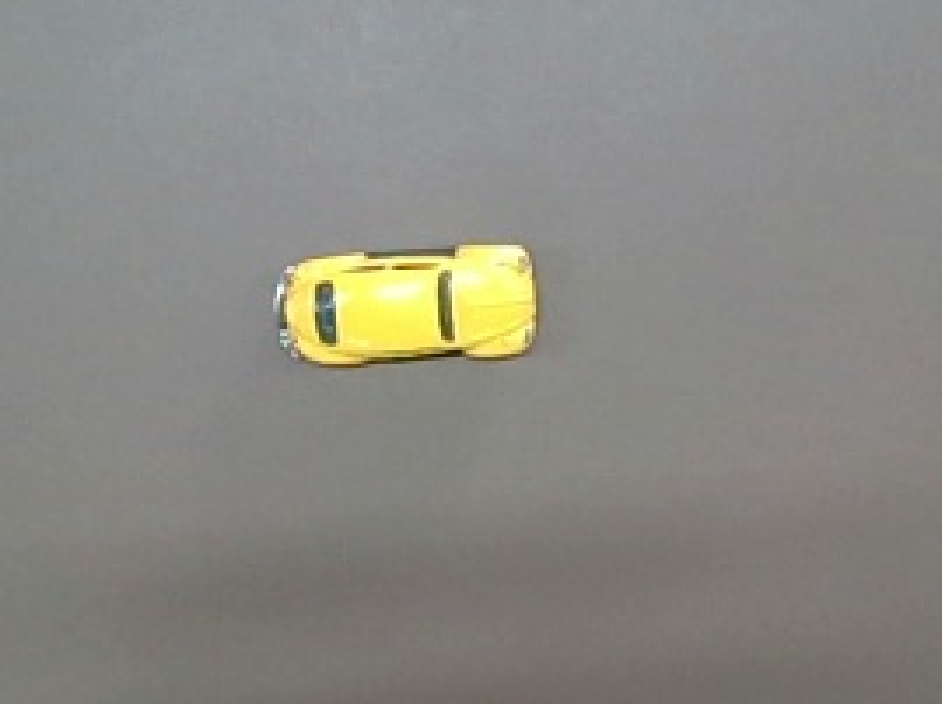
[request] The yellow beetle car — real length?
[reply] approx. 4.4 inches
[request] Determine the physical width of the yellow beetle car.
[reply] approx. 1.8 inches
